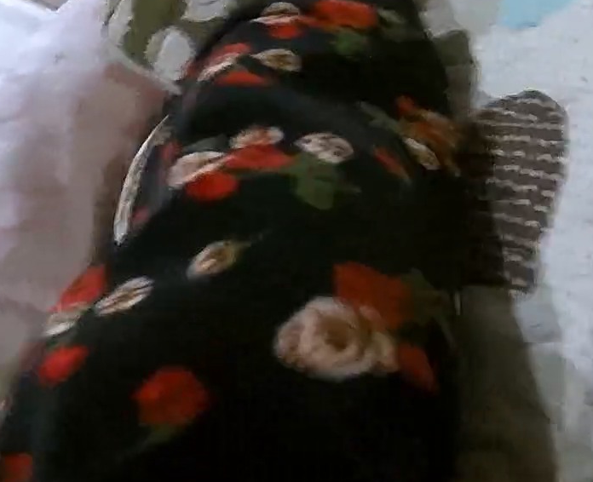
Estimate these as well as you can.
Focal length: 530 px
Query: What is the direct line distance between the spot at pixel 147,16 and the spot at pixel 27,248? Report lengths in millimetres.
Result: 240
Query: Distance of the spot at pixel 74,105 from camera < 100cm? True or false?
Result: True
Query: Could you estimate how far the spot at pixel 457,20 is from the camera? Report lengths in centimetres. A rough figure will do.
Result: 18
